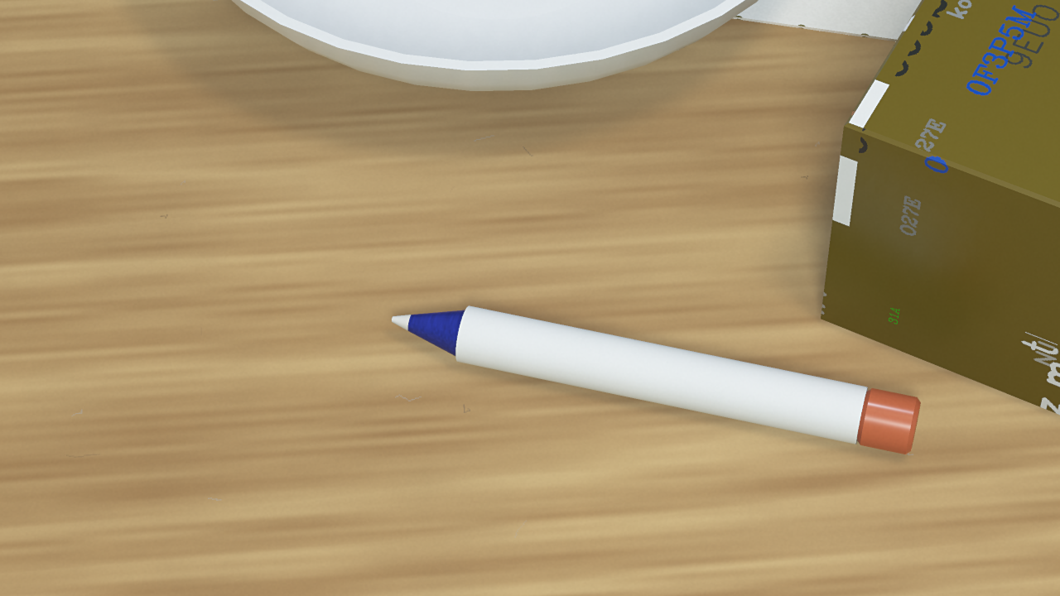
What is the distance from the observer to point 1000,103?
62.3cm

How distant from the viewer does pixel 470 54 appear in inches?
28.47

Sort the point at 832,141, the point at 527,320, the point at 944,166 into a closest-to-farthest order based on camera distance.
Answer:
the point at 944,166
the point at 527,320
the point at 832,141

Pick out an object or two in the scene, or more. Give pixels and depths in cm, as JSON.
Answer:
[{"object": "marker", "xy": [672, 377], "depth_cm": 65.1}]

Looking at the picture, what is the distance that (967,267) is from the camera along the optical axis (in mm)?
634

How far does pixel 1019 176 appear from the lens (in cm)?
61.0

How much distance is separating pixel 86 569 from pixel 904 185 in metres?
0.20

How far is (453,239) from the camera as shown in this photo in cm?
69.3

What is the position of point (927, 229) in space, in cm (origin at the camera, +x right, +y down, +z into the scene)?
(9.0, -1.5, 63.2)

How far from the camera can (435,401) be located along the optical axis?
0.66m

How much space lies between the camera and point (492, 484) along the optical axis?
0.65 metres

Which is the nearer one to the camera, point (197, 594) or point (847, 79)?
point (197, 594)

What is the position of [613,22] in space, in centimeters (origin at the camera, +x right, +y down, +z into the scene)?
(2.2, -7.2, 73.1)

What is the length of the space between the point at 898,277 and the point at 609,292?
0.243 ft

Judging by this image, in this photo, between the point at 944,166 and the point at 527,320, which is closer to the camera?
the point at 944,166

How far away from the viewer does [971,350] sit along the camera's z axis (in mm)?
655

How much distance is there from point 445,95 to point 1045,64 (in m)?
0.17

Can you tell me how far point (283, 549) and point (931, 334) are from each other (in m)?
0.16
